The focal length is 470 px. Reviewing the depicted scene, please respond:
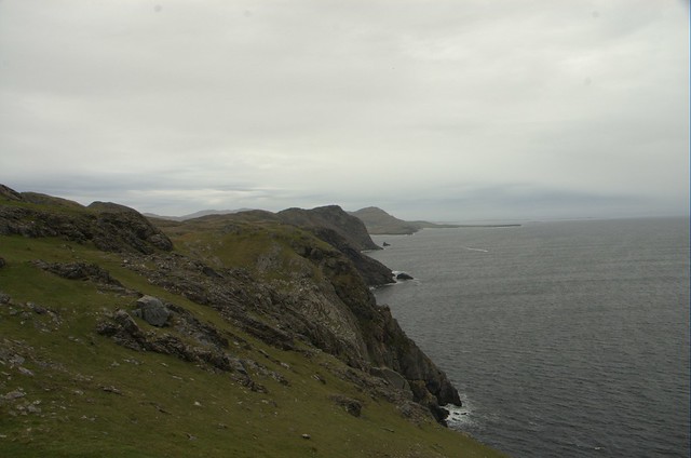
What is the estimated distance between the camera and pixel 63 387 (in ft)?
77.5

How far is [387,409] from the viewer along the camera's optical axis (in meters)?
48.4

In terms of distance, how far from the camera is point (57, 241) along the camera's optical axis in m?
47.0

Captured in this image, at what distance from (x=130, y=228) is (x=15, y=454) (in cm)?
4460

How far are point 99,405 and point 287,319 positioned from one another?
122 feet

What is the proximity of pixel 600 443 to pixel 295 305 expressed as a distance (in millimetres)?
46129

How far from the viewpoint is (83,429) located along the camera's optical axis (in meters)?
20.6

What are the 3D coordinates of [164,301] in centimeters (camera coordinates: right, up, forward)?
(-1546, -623, 3981)

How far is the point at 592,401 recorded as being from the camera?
71.9 metres

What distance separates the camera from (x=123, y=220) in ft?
192

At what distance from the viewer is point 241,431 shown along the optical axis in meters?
27.0

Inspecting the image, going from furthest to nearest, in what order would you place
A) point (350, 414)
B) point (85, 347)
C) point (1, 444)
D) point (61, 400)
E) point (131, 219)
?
point (131, 219) > point (350, 414) > point (85, 347) > point (61, 400) > point (1, 444)

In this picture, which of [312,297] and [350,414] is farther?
[312,297]

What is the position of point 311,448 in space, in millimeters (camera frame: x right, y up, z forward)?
(-2121, -13702, 29047)

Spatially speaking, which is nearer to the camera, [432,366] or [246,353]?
[246,353]

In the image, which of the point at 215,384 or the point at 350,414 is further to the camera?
the point at 350,414

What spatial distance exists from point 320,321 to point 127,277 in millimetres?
34632

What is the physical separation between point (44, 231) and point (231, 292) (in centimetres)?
1997

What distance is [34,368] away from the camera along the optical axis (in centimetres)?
2420

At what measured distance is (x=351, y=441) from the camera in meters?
33.8

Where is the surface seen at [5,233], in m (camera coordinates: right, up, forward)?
(-31.55, -0.45, 43.28)

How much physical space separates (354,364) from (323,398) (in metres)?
21.7

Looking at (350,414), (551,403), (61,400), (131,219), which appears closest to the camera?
(61,400)
